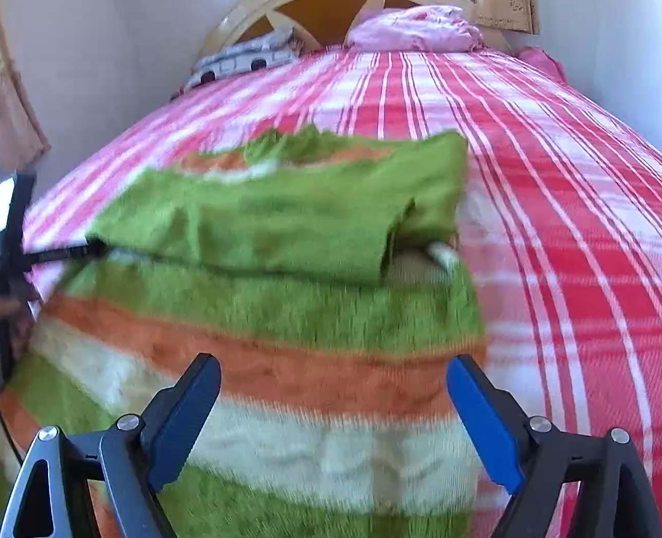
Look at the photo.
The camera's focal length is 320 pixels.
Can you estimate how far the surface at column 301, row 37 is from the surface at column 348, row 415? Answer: About 1795 mm apart.
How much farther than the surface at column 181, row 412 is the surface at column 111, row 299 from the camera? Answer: My estimate is 136 mm.
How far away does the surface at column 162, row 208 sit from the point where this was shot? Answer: Its depth is about 278 mm.
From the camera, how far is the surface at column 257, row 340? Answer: Close to 163 mm.
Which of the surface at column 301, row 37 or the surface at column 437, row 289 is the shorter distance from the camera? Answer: The nearer one is the surface at column 437, row 289.
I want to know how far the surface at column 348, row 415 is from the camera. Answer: 127 mm.
